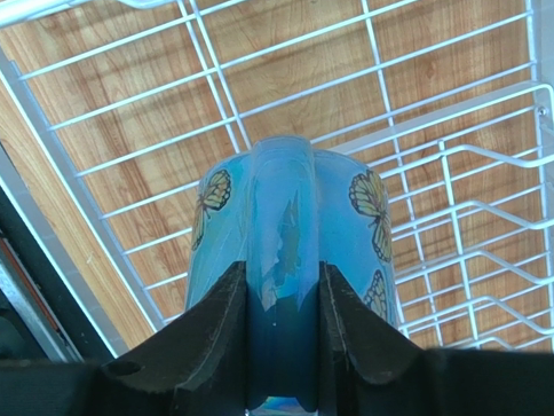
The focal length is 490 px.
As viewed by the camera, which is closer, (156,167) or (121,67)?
(121,67)

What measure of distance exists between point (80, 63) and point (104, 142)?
0.047 metres

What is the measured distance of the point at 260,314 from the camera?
0.397 ft

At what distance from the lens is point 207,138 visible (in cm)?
30.7

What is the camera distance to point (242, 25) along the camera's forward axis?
281 millimetres

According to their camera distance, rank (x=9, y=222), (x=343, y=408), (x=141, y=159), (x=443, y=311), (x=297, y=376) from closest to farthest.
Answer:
1. (x=343, y=408)
2. (x=297, y=376)
3. (x=141, y=159)
4. (x=9, y=222)
5. (x=443, y=311)

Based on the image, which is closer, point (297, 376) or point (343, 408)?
point (343, 408)

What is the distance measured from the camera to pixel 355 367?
0.069 metres

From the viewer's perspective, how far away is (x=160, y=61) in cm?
28.3

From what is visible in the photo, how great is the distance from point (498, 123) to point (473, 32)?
6.7cm

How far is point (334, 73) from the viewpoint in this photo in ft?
0.988

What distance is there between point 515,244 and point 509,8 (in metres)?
0.175

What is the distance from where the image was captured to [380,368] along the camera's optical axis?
0.071 m

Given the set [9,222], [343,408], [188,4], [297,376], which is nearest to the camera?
[343,408]

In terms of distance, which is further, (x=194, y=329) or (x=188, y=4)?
(x=188, y=4)

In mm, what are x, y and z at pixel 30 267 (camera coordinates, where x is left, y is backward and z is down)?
(173, -347, 42)

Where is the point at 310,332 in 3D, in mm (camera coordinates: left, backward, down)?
(-8, -121, 31)

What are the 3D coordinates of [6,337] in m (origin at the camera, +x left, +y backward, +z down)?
(0.186, -0.338, 0.089)

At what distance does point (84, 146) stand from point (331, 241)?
195mm

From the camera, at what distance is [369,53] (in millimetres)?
298

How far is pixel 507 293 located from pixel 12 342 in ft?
1.239

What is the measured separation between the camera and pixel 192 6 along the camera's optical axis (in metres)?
0.270

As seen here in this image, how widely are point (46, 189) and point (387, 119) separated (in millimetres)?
219
